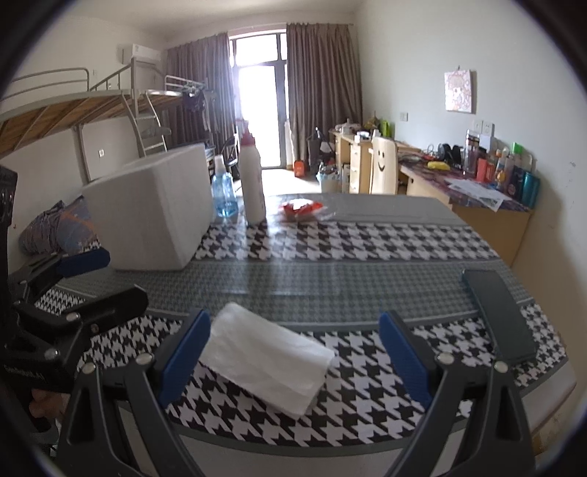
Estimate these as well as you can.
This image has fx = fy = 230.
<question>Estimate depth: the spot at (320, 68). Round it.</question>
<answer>The distance between the camera and the spot at (320, 68) comes out to 2.7 meters.</answer>
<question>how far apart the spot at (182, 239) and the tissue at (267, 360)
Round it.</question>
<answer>The 3D distance between the spot at (182, 239) and the tissue at (267, 360) comes to 0.2 meters.</answer>
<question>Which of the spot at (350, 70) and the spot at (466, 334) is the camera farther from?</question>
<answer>Depth comparison of the spot at (350, 70) and the spot at (466, 334): the farther is the spot at (350, 70).</answer>
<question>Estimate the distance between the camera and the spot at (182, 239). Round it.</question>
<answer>The photo places the spot at (182, 239) at a depth of 0.3 meters.</answer>
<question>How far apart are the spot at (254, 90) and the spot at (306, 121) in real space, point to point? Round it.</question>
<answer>Straight-line distance, the spot at (254, 90) to the spot at (306, 121): 1.1 meters.</answer>
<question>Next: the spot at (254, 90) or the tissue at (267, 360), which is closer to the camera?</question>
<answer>Looking at the spot at (254, 90) and the tissue at (267, 360), the camera sits closer to the tissue at (267, 360).</answer>
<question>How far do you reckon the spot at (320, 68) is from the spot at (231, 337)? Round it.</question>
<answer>distance from the spot at (320, 68) to the spot at (231, 337) is roughly 3.9 meters</answer>
